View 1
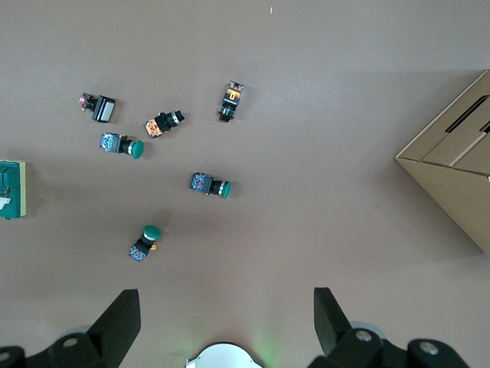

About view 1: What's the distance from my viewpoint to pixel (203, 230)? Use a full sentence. The distance between the lens and pixel (203, 230) is 65.4 cm.
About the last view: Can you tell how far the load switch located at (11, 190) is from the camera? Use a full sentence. The photo places the load switch located at (11, 190) at a depth of 60.9 cm.
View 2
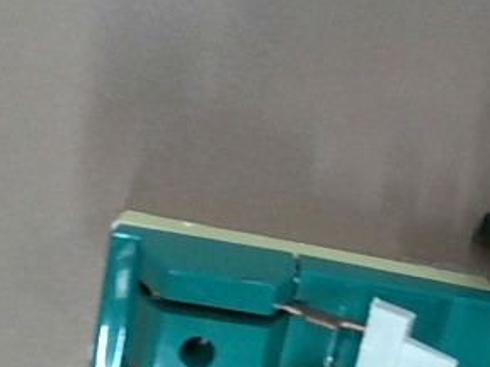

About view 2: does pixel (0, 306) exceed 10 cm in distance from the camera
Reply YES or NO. YES
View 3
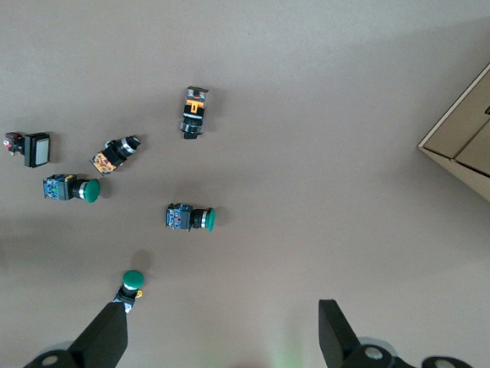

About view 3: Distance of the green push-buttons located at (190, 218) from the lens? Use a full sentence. Relative to the camera, the green push-buttons located at (190, 218) sits at a depth of 54.1 cm.
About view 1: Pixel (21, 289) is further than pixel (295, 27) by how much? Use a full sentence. Subtracting the depth of pixel (295, 27) from that of pixel (21, 289) gives 11.7 cm.
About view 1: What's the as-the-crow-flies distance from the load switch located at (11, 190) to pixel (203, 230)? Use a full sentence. The Euclidean distance from the load switch located at (11, 190) to pixel (203, 230) measures 40.5 cm.
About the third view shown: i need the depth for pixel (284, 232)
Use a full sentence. The estimated depth of pixel (284, 232) from the camera is 57.7 cm.
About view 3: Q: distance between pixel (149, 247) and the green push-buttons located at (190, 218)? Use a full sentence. The real-world distance between pixel (149, 247) and the green push-buttons located at (190, 218) is approximately 10.8 cm.
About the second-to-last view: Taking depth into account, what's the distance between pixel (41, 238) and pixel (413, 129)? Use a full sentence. The distance separating pixel (41, 238) and pixel (413, 129) is roughly 11.9 cm.
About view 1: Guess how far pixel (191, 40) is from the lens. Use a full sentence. Measured from the camera, pixel (191, 40) is 57.9 cm away.
